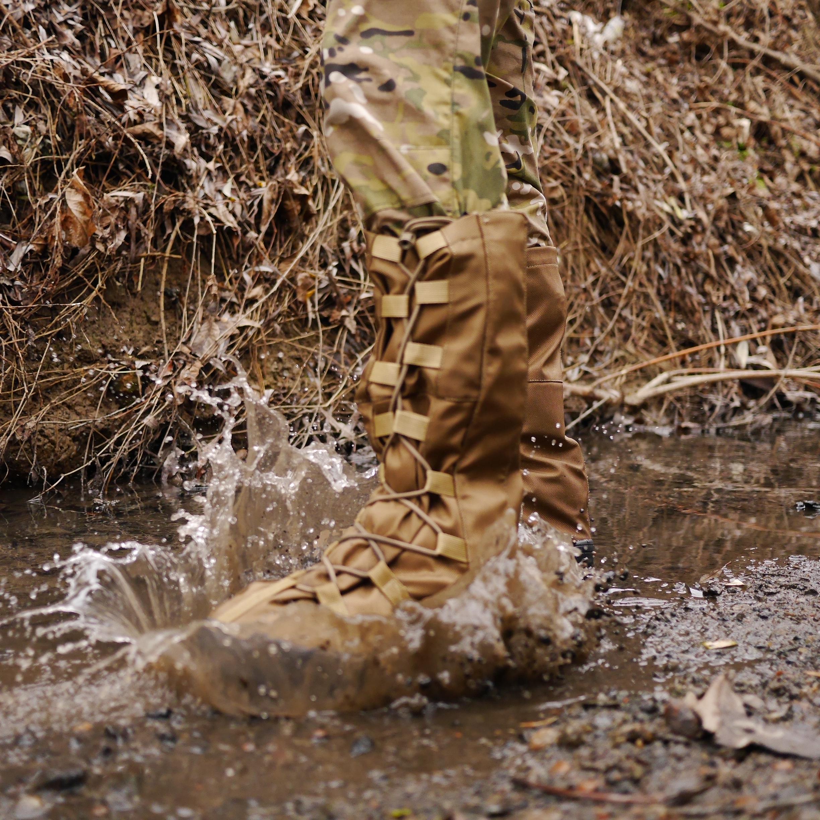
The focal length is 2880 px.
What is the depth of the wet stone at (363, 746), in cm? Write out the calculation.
Edges: (351, 746), (374, 745)
True size ≈ 2.3 cm
Apparent size = √((374 - 351)² + (746 - 745)²) = 23 px
Depth = focal length · true size / apparent size = 2880 · 2.3 / 23 = 288.0 cm
